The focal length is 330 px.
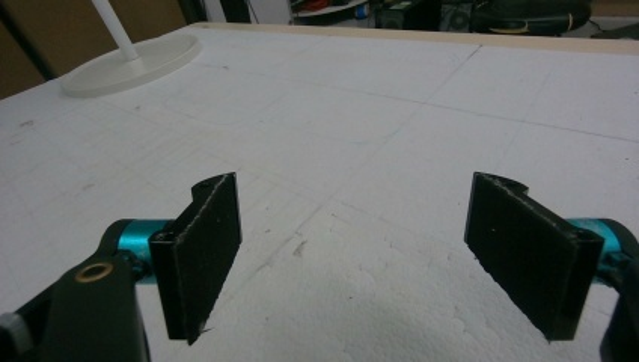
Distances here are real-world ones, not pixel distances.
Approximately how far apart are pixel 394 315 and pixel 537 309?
0.230ft

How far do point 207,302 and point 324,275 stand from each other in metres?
0.085

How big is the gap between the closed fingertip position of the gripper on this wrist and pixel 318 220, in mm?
75

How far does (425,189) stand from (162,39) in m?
0.589

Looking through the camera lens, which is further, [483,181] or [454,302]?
[454,302]

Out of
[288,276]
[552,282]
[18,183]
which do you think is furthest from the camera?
[18,183]

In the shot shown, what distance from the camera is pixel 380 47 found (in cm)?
38.1

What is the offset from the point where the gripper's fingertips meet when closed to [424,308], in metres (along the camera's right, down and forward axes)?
(0.035, 0.046, 0.023)

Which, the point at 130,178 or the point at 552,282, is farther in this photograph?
the point at 130,178

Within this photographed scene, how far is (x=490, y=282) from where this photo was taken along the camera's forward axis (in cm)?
13.8

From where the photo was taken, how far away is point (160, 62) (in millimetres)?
468

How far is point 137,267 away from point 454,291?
0.121 m

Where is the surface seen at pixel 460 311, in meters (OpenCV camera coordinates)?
(0.057, 0.053, 0.131)

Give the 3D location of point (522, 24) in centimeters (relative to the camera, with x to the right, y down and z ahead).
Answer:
(56.1, -43.0, 89.7)

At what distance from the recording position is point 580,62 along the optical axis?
10.47 inches

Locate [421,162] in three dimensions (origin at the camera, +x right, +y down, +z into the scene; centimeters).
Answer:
(6.5, -1.2, 20.8)

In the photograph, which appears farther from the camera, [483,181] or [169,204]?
[169,204]

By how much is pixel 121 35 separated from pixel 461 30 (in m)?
1.501

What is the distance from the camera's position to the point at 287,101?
31.4 cm

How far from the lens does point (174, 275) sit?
0.067 metres

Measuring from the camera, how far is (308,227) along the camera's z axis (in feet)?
0.601

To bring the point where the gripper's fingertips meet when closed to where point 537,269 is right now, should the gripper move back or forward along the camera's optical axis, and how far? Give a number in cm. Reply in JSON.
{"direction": "back", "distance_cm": 4.0}

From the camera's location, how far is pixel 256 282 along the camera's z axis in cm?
16.1

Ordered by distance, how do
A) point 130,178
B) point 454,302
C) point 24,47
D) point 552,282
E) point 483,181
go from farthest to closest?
point 24,47 → point 130,178 → point 454,302 → point 483,181 → point 552,282

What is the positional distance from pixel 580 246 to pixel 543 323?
0.067 feet

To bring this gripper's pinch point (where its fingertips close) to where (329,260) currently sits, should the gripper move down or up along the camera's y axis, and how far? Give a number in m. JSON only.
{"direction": "down", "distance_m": 0.033}

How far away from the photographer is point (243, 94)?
1.148ft
